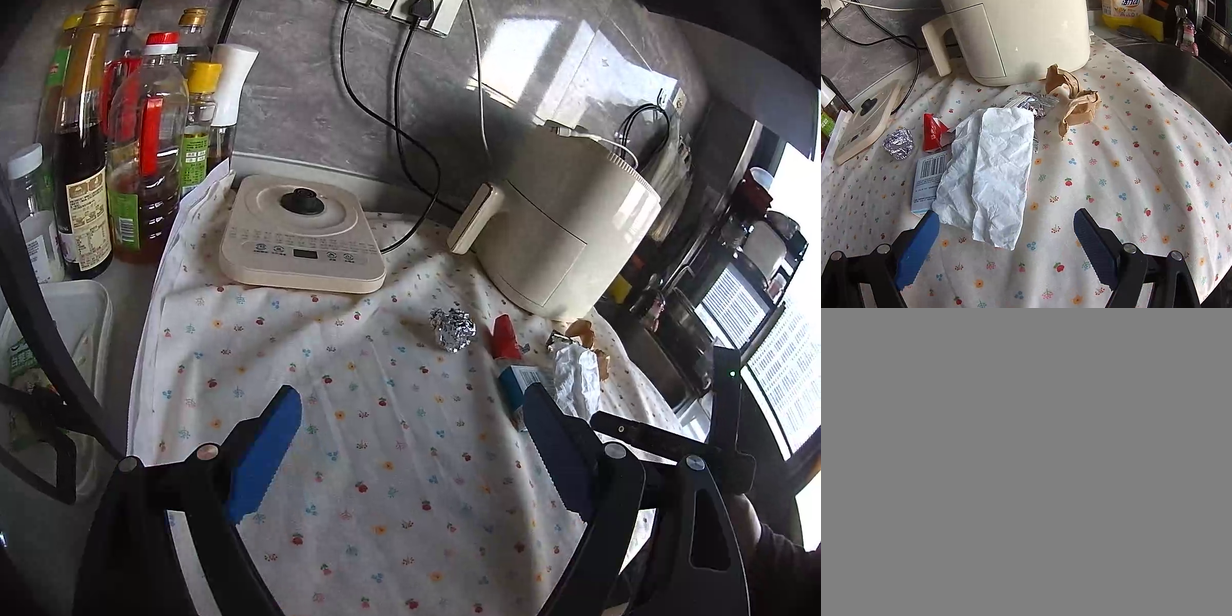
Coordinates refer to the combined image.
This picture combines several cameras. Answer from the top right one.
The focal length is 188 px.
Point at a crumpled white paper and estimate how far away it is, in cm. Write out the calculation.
Position in the image: (996, 175)
Endpoints: (971, 232), (1010, 107)
Size in pixels = √((1010 - 971)² + (232 - 107)²) = 131 px
Physical size ≈ 10.9 cm
Depth = focal length · physical size / size in pixels = 188 · 10.9 / 131 = 15.6 cm
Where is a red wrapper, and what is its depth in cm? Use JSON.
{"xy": [933, 132], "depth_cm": 20.7}
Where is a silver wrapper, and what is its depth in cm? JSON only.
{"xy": [1032, 103], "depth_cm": 19.6}
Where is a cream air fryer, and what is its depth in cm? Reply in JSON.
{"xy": [1008, 11], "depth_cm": 16.8}
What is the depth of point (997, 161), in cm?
14.9
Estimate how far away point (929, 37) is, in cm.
24.8
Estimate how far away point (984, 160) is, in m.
0.15
